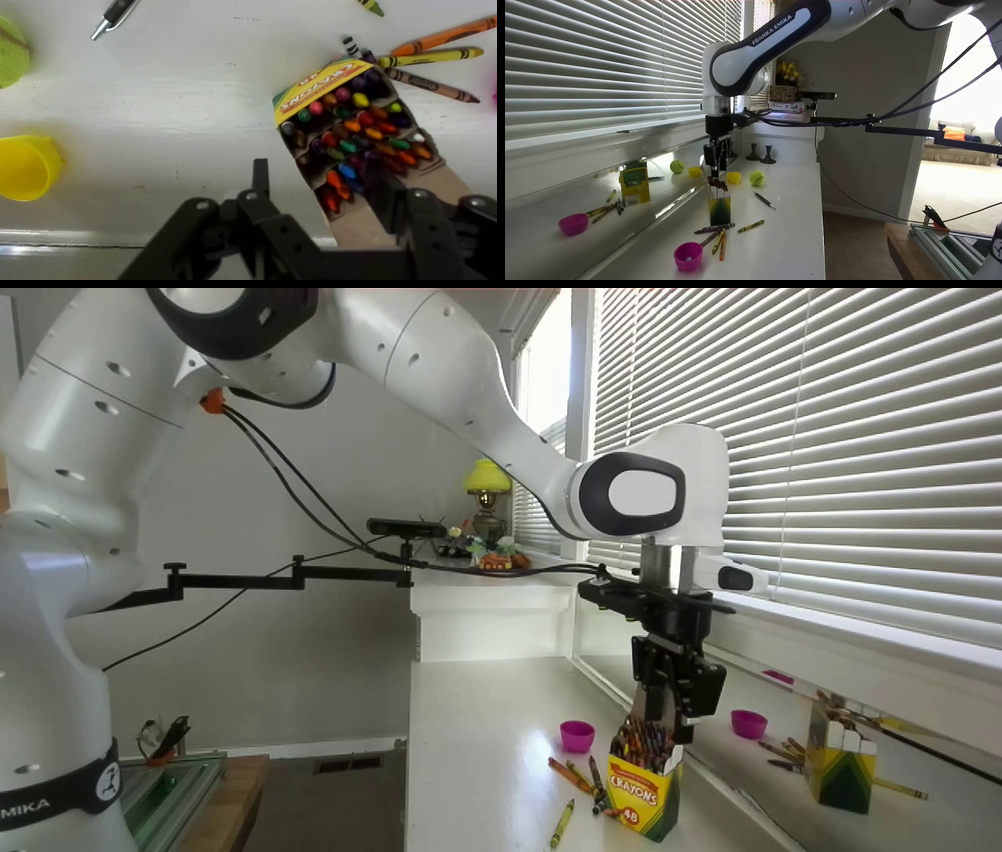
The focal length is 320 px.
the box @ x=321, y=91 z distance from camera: 0.21m
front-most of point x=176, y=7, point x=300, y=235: point x=300, y=235
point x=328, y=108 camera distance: 0.20m
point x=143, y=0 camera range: 0.26m
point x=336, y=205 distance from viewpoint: 0.19m
